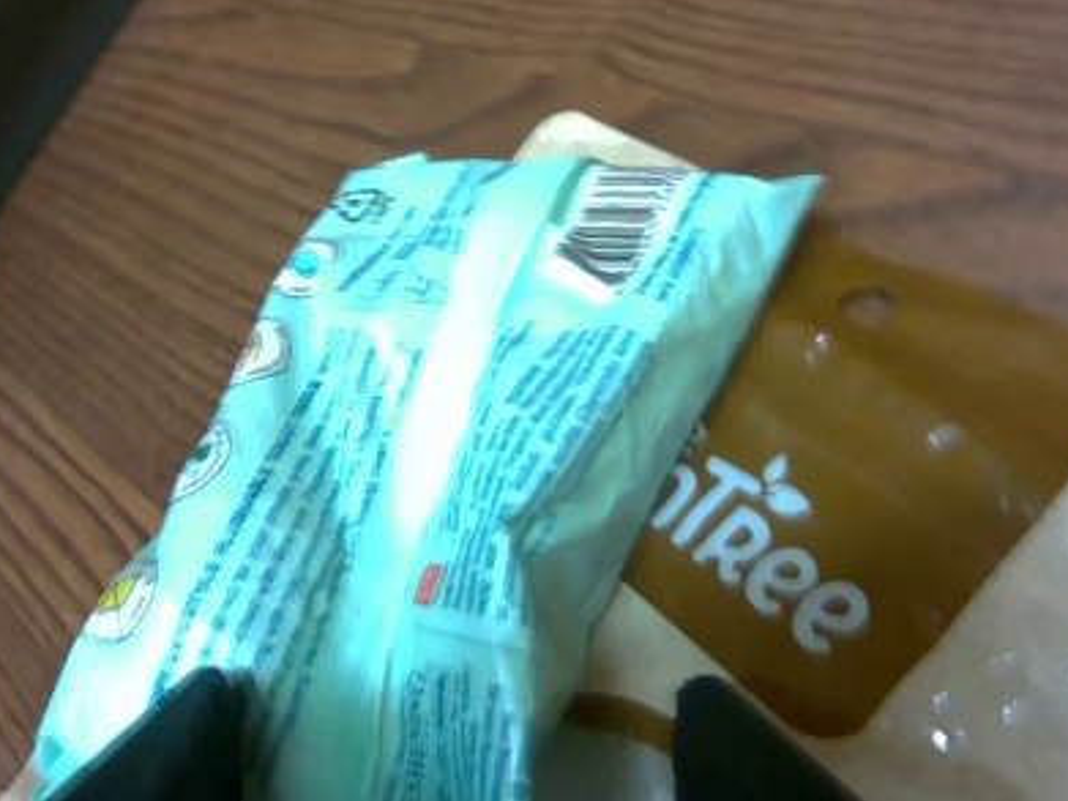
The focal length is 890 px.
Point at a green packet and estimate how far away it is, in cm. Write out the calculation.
Pixel: (512, 302)
Opposite edges: (222, 403), (620, 568)
Apparent size = √((620 − 222)² + (568 − 403)²) = 431 px
Physical size ≈ 5.8 cm
Distance from the camera = focal length × physical size / apparent size = 890 × 5.8 / 431 = 12.0 cm
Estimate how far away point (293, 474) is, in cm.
11.3
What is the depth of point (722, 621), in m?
0.113
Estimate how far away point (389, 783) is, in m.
0.092
